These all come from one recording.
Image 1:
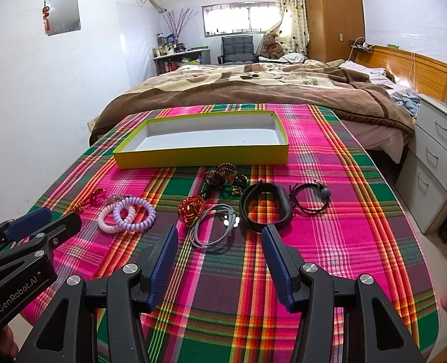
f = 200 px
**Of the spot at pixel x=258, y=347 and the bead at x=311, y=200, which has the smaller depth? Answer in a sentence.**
For the spot at pixel x=258, y=347 versus the bead at x=311, y=200, closer to the camera is the spot at pixel x=258, y=347.

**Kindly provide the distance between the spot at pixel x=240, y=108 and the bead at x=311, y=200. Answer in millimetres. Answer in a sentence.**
The spot at pixel x=240, y=108 and the bead at x=311, y=200 are 357 mm apart.

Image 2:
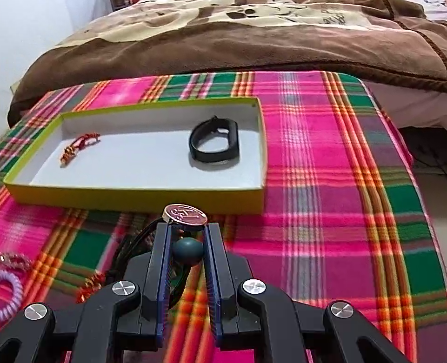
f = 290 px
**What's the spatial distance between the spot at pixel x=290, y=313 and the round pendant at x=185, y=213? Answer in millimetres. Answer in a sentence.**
The estimated distance from the round pendant at x=185, y=213 to the spot at pixel x=290, y=313 is 75 mm.

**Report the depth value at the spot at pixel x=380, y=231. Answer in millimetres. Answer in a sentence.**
Seen from the camera, the spot at pixel x=380, y=231 lies at a depth of 217 mm.

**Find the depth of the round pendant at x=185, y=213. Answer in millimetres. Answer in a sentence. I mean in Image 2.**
The camera sees the round pendant at x=185, y=213 at a depth of 131 mm.

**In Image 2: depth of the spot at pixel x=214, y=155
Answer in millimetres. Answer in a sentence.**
Seen from the camera, the spot at pixel x=214, y=155 lies at a depth of 288 mm.

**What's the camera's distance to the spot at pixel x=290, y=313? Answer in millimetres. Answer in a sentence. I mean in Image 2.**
The distance from the camera to the spot at pixel x=290, y=313 is 67 mm.

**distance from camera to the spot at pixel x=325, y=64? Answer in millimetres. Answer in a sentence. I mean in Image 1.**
The spot at pixel x=325, y=64 is at a depth of 1347 mm.

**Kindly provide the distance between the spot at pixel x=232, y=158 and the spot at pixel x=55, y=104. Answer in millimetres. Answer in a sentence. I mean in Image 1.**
From the spot at pixel x=232, y=158 to the spot at pixel x=55, y=104 it is 1612 mm.

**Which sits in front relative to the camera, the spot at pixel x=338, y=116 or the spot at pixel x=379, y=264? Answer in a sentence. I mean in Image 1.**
Looking at the spot at pixel x=338, y=116 and the spot at pixel x=379, y=264, the camera sits closer to the spot at pixel x=379, y=264.

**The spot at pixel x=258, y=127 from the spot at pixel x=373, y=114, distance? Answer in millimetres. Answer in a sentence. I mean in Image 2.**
From the spot at pixel x=258, y=127 to the spot at pixel x=373, y=114 it is 165 mm.

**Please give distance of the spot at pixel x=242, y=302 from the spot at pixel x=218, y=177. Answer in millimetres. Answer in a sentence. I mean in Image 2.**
Measured point to point, the spot at pixel x=242, y=302 and the spot at pixel x=218, y=177 are 209 mm apart.

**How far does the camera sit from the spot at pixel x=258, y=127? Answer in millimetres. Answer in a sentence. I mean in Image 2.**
The spot at pixel x=258, y=127 appears at a camera distance of 327 mm.

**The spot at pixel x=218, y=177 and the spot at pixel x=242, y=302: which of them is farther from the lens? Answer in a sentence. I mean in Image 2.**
As for the spot at pixel x=218, y=177 and the spot at pixel x=242, y=302, the farther away is the spot at pixel x=218, y=177.

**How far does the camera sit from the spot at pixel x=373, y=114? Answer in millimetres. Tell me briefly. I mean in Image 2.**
The depth of the spot at pixel x=373, y=114 is 342 mm.

